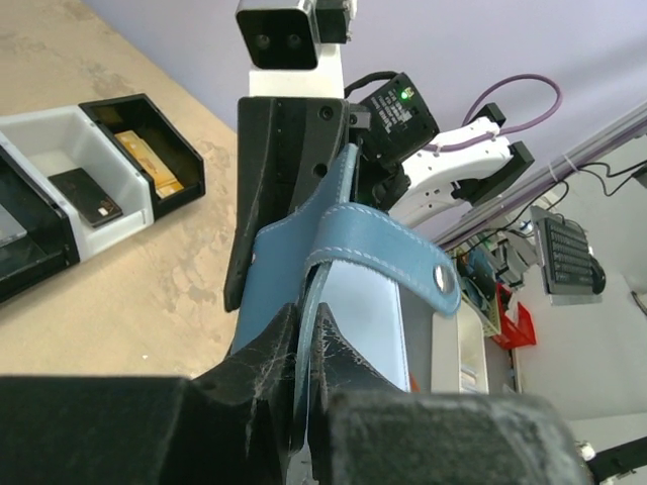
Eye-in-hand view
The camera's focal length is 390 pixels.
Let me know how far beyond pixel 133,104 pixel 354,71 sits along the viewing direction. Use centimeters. 15.4 centimetres
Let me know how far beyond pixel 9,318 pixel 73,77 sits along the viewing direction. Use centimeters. 22.4 centimetres
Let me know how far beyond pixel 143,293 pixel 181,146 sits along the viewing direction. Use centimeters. 10.1 centimetres
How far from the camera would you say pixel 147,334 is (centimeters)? 51.8 centimetres
